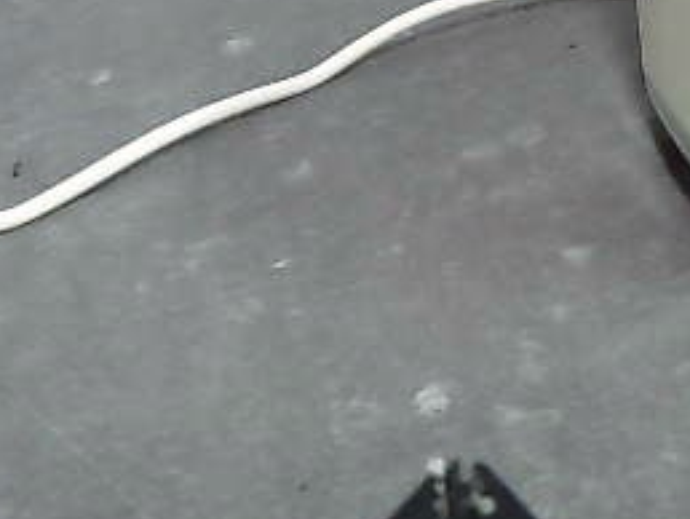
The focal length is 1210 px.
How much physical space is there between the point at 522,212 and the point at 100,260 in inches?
5.88

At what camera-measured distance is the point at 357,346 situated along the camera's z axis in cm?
35.7

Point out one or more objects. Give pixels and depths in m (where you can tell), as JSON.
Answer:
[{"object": "dark table", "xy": [121, 418], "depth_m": 0.355}, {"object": "white cord", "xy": [94, 167]}]

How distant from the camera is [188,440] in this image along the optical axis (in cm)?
34.0

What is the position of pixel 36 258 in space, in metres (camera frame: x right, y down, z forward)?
(-0.109, 0.000, 0.445)

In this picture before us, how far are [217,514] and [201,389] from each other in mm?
54

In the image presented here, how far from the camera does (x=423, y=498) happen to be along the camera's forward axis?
0.121 meters

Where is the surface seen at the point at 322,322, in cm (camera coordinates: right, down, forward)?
(-0.7, 1.9, 37.2)

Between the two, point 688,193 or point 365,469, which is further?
point 688,193

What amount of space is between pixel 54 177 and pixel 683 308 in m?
0.270

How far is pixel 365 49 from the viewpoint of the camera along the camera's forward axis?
0.531 m

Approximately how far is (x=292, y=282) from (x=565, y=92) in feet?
0.462

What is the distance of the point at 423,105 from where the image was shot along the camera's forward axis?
48.0cm

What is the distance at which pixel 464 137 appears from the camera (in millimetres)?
449

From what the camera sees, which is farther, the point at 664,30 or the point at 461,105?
the point at 461,105

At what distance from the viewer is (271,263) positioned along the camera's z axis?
0.407 metres

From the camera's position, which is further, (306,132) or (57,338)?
(306,132)

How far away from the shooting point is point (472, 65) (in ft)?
1.637
